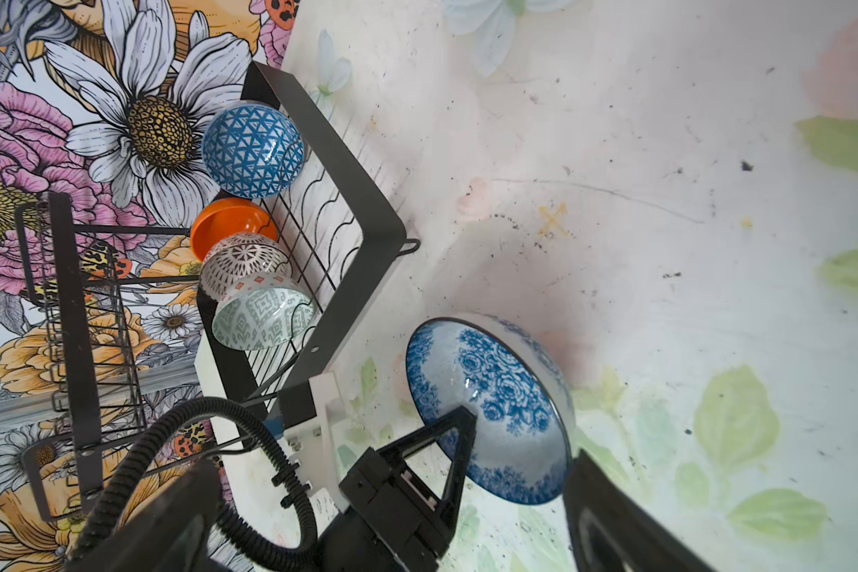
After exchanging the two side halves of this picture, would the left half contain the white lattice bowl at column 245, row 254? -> no
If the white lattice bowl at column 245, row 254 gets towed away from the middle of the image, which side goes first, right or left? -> left
